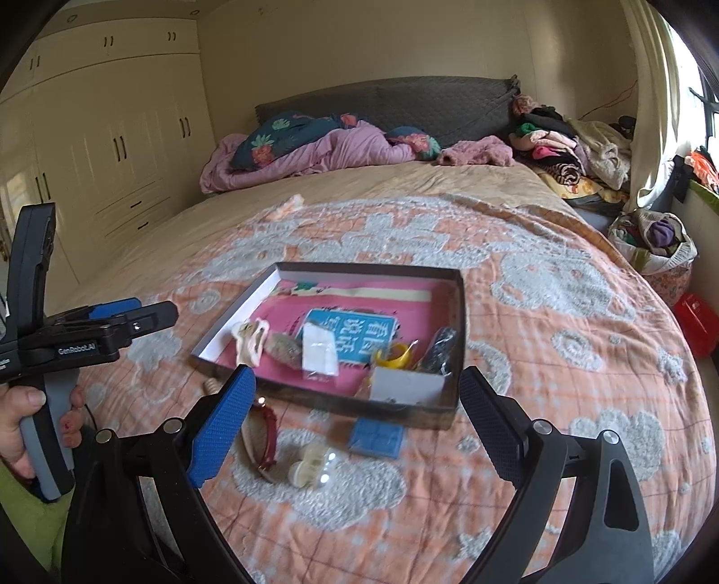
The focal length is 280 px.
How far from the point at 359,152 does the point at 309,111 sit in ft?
3.023

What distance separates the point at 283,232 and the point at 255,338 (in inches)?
15.58

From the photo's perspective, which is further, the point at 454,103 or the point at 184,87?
the point at 184,87

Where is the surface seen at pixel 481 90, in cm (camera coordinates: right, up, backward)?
(88.1, 145.7, -141.1)

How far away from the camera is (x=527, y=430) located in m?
0.066

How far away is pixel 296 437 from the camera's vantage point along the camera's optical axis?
0.238 metres

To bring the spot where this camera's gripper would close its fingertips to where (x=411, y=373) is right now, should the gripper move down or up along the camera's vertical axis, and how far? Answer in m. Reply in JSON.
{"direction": "down", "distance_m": 0.033}

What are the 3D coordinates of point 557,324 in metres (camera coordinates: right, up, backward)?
(0.265, -0.039, -0.295)

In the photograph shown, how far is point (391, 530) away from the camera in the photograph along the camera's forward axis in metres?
0.156

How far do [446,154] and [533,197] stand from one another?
0.645 meters

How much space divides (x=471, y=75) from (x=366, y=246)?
6.663ft

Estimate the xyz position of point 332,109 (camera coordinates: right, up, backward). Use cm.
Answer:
(-18.9, 143.9, -178.7)

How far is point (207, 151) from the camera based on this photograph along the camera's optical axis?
2.332m

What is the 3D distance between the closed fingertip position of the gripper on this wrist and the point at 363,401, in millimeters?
106

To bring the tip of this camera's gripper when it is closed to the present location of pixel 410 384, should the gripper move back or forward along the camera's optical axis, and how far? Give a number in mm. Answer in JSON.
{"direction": "forward", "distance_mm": 104}

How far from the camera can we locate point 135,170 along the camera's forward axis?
157.5cm

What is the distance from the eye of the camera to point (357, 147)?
4.504 feet

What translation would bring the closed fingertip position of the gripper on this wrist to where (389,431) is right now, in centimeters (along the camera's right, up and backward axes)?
(2.6, -7.9, -8.4)

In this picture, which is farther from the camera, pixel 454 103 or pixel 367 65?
pixel 367 65

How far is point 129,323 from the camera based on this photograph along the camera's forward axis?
127 mm

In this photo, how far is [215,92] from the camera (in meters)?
2.032

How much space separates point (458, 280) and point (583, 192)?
56.21 inches

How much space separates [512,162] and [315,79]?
177.0 centimetres

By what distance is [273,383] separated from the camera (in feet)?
0.814

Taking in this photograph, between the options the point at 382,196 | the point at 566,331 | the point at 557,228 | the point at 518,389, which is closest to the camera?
the point at 518,389

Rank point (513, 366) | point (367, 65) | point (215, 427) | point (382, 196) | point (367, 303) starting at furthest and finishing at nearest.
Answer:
point (367, 65) > point (382, 196) > point (367, 303) > point (513, 366) > point (215, 427)

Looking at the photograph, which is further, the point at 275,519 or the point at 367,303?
the point at 367,303
